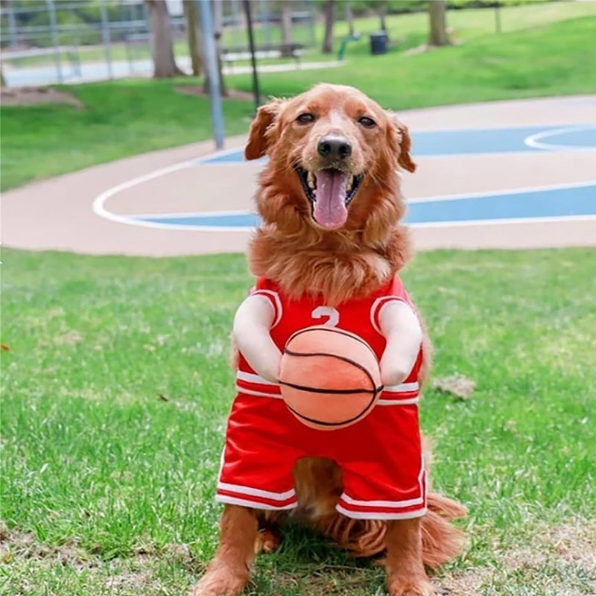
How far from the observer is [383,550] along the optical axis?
9.97 feet

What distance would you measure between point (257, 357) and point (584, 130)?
65.2 ft

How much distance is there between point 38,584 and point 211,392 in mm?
2134

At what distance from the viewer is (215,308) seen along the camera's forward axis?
726cm

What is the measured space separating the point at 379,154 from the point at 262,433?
0.92m

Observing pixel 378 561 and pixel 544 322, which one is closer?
pixel 378 561

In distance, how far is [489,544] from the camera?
3123mm

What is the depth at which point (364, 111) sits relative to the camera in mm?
2889

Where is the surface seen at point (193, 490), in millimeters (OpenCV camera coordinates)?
(-384, 707, 3477)

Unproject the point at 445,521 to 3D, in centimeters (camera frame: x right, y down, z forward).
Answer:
(49, 74, 313)

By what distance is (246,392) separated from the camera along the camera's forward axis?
281 cm

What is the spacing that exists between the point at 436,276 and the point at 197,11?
84.7 feet

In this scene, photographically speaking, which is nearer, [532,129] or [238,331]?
[238,331]

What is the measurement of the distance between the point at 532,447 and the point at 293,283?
176 centimetres

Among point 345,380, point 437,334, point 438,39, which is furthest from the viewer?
point 438,39

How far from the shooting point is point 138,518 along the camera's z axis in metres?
3.14

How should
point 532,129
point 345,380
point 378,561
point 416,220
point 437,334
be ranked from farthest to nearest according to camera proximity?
point 532,129
point 416,220
point 437,334
point 378,561
point 345,380

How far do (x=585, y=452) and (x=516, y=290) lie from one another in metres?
4.42

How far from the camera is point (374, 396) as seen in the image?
259 cm

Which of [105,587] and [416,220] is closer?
[105,587]

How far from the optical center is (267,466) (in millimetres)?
2818

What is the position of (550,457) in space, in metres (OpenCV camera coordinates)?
(1.04, 0.66, 3.91)

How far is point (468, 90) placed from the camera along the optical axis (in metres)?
31.2
